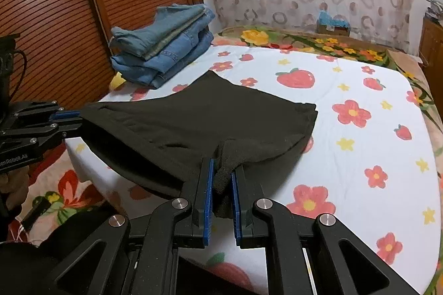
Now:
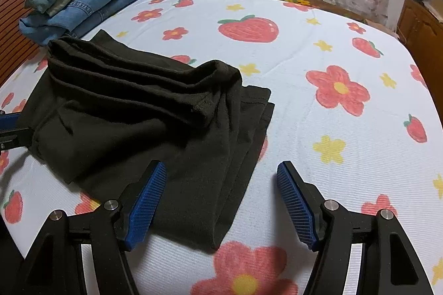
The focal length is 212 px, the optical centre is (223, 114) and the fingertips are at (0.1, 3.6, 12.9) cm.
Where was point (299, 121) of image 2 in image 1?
[328, 131]
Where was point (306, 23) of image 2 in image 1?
[332, 71]
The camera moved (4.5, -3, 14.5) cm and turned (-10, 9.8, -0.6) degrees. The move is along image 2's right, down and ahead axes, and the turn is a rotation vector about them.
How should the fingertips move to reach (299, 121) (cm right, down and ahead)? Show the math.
Same point in image 1: (328, 131)
Lens distortion: too large to triangulate
Estimated depth ≈ 15.8 cm
Right of the camera ≈ 6.0 cm
Down from the camera ≈ 0.6 cm
From the fingertips = (right, down, depth) - fingertips = (6.0, 0.6, 15.8) - (0.1, 3.6, 12.9) = (5.9, -3.0, 2.9) cm
Would closing now pinch that exact spot? no
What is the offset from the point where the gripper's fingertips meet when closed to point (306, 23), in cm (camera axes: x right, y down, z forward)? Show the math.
Same point in image 1: (332, 71)
Lens distortion: too large to triangulate
Estimated depth ≈ 26.8 cm
Right of the camera ≈ 11.9 cm
Down from the camera ≈ -13.1 cm
From the fingertips = (right, down, depth) - fingertips = (11.9, -13.1, 26.8) - (0.1, 3.6, 12.9) = (11.8, -16.7, 13.9) cm
Would closing now pinch that exact spot? no
